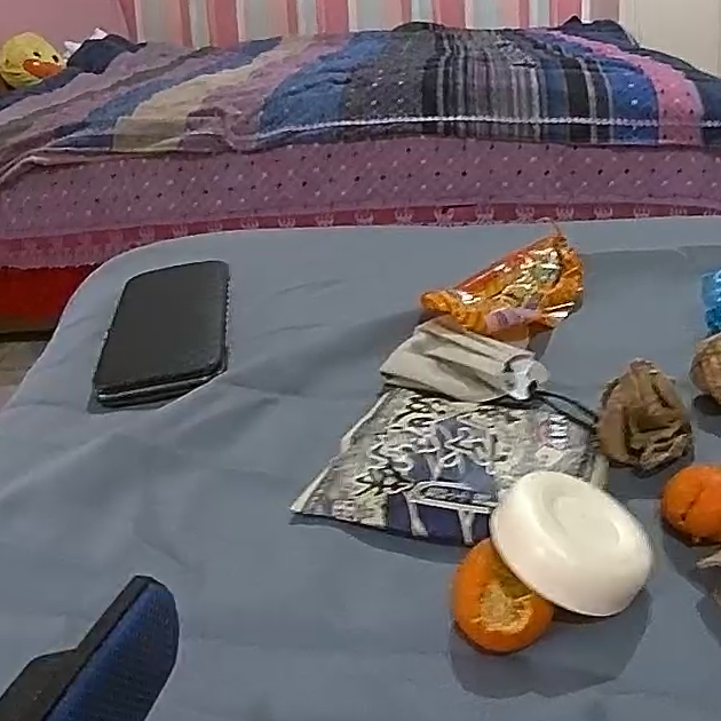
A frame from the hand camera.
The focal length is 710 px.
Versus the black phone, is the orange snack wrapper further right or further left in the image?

Right

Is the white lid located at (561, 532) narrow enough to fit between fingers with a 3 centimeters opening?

No

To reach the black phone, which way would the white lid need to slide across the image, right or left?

Left

